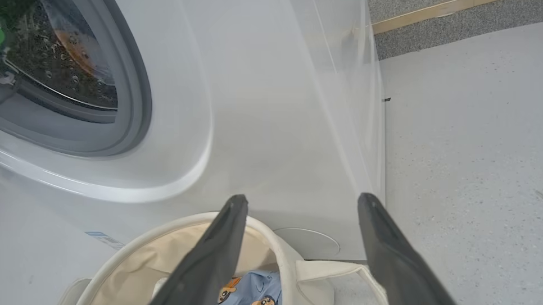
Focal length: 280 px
sensor-to-spot at pixel [514, 239] distance	37.0 cm.
sensor-to-spot at pixel [378, 253] distance	7.8 cm.
sensor-to-machine at [259, 101] distance	22.8 cm.
sensor-to-spot at pixel [171, 180] distance	39.5 cm.
sensor-to-spot at pixel [518, 54] distance	61.7 cm.
sensor-to-spot at pixel [433, 4] distance	71.0 cm.
nearer item, the spot at pixel [261, 188] vs the spot at pixel [1, 90]	The spot at pixel [261, 188].
the machine at [259, 101] to the spot at pixel [1, 90] dist	40.1 cm.
